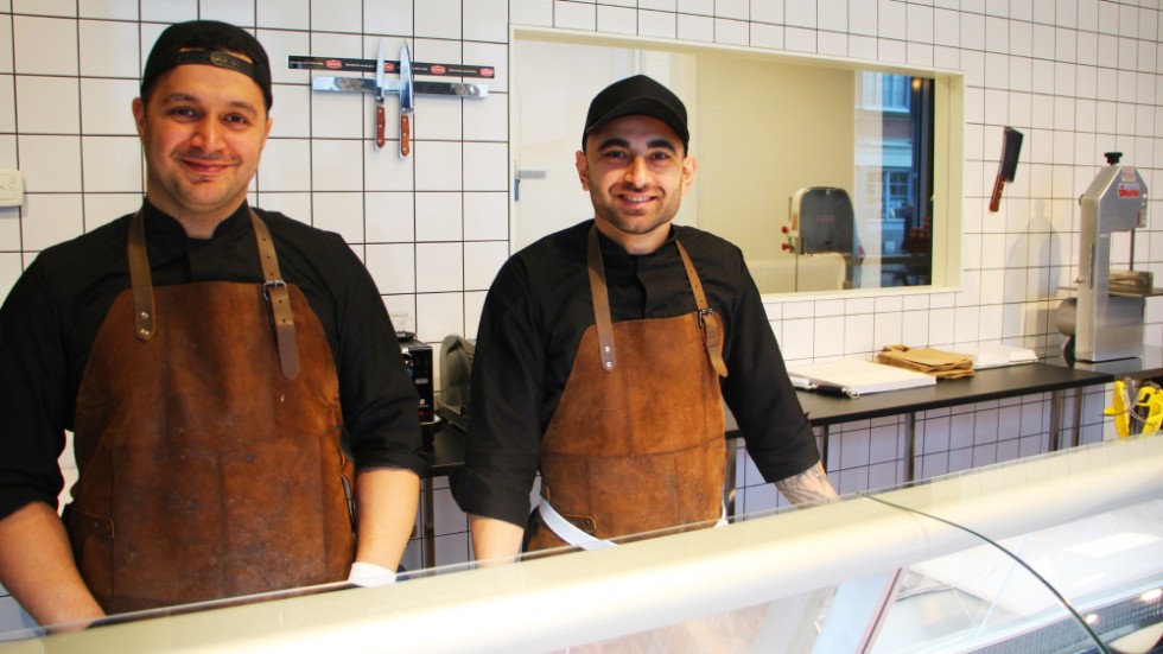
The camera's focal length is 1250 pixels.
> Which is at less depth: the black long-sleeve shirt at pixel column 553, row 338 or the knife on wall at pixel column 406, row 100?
black long-sleeve shirt
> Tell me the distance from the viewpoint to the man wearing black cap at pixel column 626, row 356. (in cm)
235.5
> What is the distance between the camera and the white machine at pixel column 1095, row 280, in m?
4.350
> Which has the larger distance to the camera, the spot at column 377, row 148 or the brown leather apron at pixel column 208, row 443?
spot at column 377, row 148
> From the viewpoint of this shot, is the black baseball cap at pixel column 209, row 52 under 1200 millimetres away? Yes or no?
No.
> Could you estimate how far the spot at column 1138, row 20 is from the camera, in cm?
490.2
